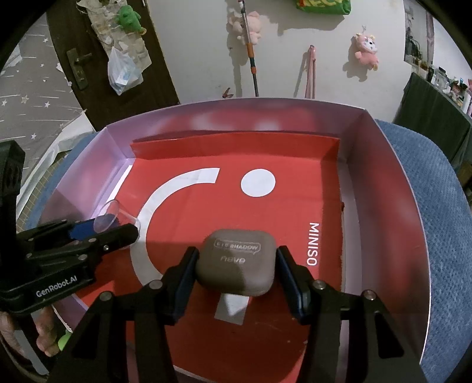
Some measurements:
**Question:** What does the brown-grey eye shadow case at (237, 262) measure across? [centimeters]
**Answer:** 4.7cm

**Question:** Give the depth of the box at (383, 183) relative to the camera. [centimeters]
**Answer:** 9.2cm

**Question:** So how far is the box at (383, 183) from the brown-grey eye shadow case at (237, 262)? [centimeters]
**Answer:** 11.0cm

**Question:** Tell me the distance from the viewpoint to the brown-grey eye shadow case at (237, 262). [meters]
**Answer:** 0.102m

